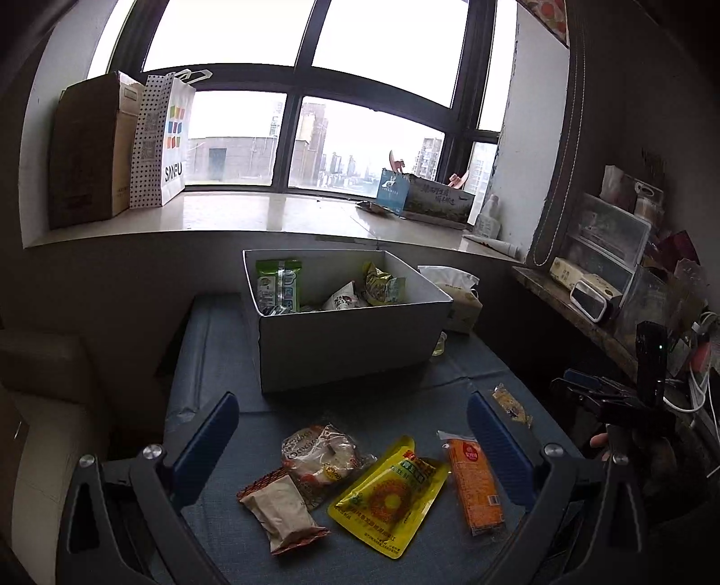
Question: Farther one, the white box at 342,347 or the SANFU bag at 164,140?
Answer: the SANFU bag

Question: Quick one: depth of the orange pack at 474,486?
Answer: approximately 0.242 metres

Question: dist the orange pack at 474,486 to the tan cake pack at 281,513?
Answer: approximately 0.205 metres

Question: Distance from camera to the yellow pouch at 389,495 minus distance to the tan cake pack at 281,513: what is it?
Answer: approximately 0.036 metres

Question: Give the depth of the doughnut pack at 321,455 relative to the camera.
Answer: approximately 0.258 metres

